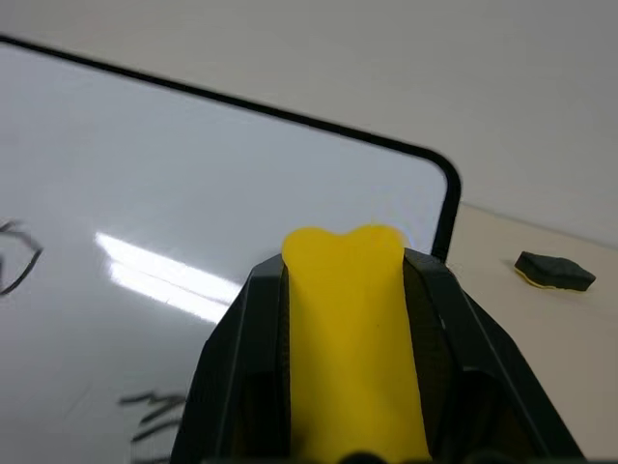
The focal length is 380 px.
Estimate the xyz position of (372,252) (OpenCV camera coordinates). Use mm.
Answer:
(17, 5, 96)

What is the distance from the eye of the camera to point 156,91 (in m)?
0.147

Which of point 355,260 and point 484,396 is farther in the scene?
point 355,260

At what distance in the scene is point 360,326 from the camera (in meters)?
0.088

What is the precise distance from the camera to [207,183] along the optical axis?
0.131m

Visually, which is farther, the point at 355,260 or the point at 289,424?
the point at 355,260

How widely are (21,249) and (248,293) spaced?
8.9 centimetres

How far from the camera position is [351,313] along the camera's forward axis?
3.50 inches

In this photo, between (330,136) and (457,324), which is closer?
(457,324)

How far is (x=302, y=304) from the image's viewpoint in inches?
3.55

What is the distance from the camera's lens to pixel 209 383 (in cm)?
6.1

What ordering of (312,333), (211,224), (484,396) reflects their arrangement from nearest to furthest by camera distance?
(484,396)
(312,333)
(211,224)

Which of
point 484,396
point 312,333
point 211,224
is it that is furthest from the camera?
point 211,224

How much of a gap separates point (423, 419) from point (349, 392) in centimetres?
1.6

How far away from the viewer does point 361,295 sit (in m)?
0.091

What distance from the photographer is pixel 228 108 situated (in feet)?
0.471

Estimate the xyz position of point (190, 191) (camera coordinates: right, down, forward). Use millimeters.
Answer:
(-39, -14, 130)

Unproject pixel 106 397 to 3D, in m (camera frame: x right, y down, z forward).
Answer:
(-0.051, 0.043, 0.097)

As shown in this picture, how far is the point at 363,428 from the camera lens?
0.255 feet

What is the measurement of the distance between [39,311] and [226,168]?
71 mm

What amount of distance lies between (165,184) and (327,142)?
0.059 meters

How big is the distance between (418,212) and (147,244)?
8.8 centimetres

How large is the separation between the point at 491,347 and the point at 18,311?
0.124m
